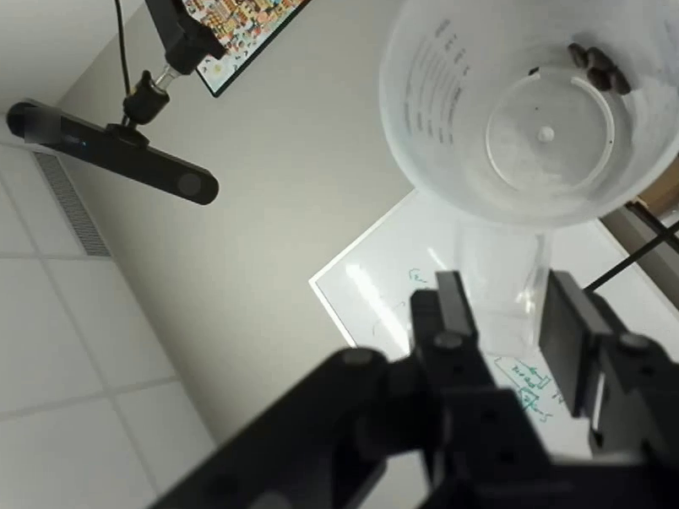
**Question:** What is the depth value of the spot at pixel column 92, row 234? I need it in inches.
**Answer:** 121.1 in.

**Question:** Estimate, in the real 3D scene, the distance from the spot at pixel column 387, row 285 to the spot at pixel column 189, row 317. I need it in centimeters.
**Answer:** 98.9 cm.

